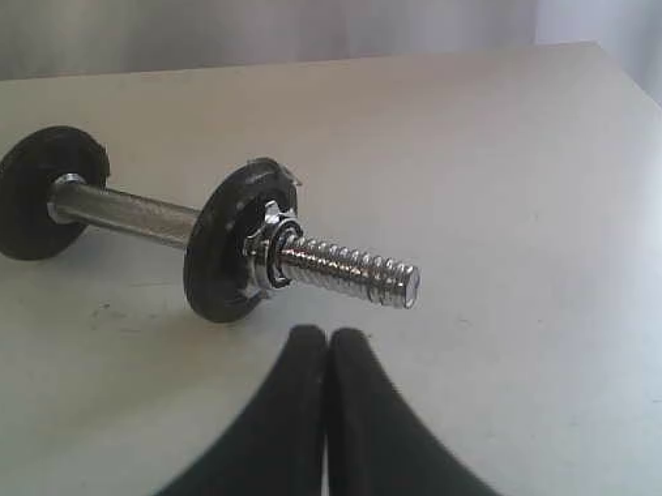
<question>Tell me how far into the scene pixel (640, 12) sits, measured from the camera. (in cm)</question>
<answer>69.3 cm</answer>
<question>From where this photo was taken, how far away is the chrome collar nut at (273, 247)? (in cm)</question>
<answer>32.3 cm</answer>
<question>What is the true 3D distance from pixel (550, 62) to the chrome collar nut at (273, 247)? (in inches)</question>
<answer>17.4 in</answer>
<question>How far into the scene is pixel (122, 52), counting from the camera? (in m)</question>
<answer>0.725 m</answer>
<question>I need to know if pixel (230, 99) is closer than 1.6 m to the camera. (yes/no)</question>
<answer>yes</answer>
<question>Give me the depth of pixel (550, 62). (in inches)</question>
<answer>25.1 in</answer>
